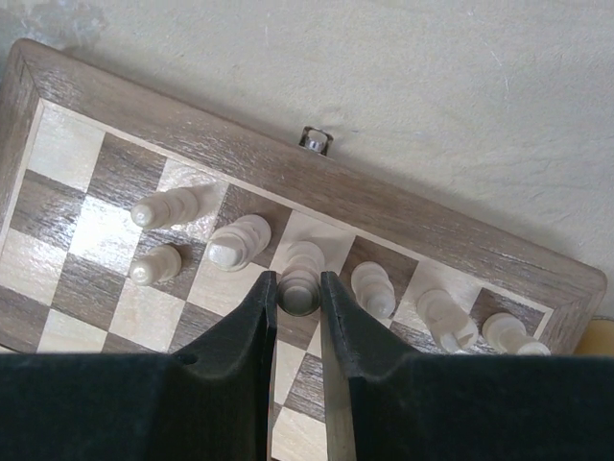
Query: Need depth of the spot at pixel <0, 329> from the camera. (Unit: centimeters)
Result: 20.2 centimeters.
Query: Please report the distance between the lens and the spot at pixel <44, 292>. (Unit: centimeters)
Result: 19.9 centimeters.
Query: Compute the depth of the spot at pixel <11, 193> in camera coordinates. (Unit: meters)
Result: 0.194 meters.
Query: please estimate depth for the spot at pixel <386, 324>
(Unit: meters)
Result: 0.192 meters.
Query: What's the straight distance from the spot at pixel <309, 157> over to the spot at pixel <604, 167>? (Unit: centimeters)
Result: 14.4 centimeters.
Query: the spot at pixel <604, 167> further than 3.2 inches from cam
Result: Yes.
